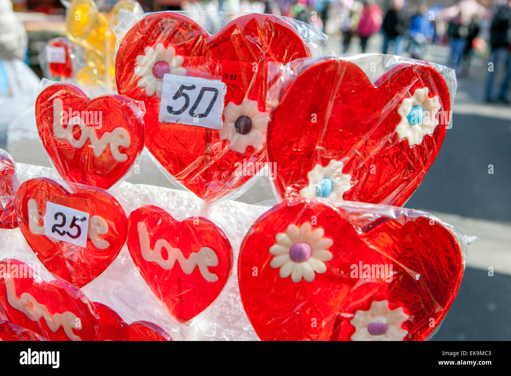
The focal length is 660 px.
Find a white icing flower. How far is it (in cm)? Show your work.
Position in the image: (301, 252)
Edge pixels: (270, 265), (331, 240)
Apparent size = sqrt((331 - 270)^2 + (265 - 240)^2) = 66 px
Actual size: about 3.8 cm
Depth = focal length * actual size / apparent size = 660 * 3.8 / 66 = 38.0 cm
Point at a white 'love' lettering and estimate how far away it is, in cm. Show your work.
Position in the image: (178, 255)
Edge pixels: (139, 239), (217, 276)
Apparent size = sqrt((217 - 139)^2 + (276 - 239)^2) = 86 px
Actual size: about 5.7 cm
Depth = focal length * actual size / apparent size = 660 * 5.7 / 86 = 43.7 cm
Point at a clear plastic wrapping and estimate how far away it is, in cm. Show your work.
Position in the image: (348, 271)
Edge pixels: (238, 271), (462, 271)
Apparent size = 462 - 238 = 224 px
Actual size: about 13.1 cm
Depth = focal length * actual size / apparent size = 660 * 13.1 / 224 = 38.6 cm
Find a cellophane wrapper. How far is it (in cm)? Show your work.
Position in the image: (211, 61)
Edge pixels: (200, 197), (214, 13)
Apparent size = sqrt((214 - 200)^2 + (197 - 13)^2) = 185 px
Actual size: about 12.3 cm
Depth = focal length * actual size / apparent size = 660 * 12.3 / 185 = 43.9 cm
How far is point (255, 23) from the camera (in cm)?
42.6
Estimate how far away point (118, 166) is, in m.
0.434
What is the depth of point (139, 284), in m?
0.474
